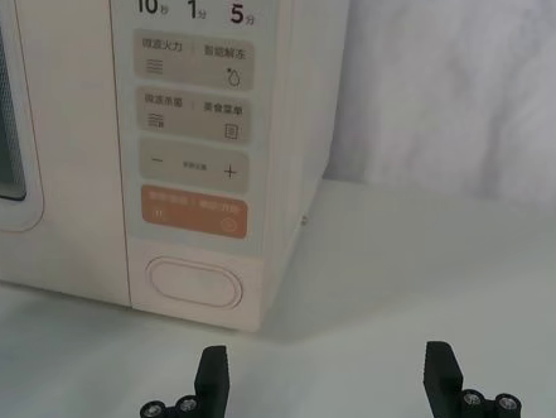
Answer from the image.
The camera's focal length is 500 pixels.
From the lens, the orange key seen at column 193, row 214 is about 10.4 in away.
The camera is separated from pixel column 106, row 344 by 11.6 in.
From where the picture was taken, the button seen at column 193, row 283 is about 11.2 in away.
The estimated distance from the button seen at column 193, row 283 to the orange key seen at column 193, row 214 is 1.8 in.
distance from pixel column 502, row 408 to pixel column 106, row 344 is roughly 8.9 in
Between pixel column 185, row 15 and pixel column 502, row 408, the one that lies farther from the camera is pixel column 185, row 15.
